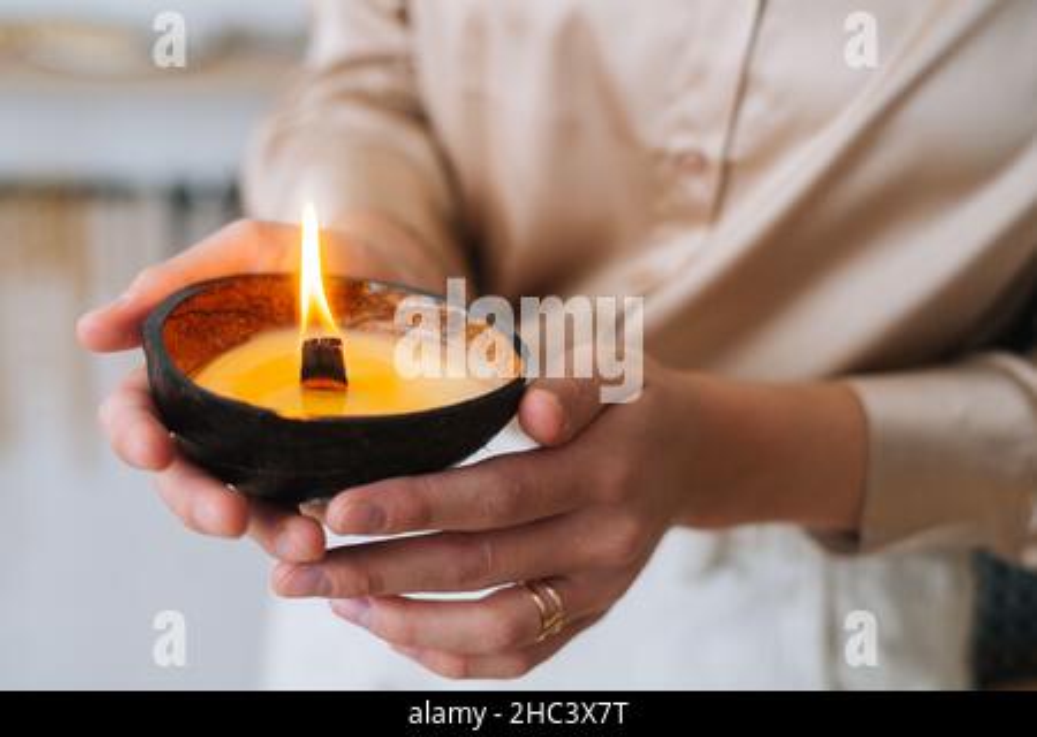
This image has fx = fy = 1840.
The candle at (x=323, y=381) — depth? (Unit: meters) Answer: 0.542 metres
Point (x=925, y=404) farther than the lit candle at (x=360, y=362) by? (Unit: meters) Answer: 0.180 metres
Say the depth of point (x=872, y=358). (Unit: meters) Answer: 0.806 metres
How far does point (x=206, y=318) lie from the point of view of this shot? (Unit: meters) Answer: 0.566 metres
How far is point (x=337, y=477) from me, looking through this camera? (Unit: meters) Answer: 0.521 metres
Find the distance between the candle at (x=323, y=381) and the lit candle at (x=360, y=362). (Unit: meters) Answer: 0.037 metres
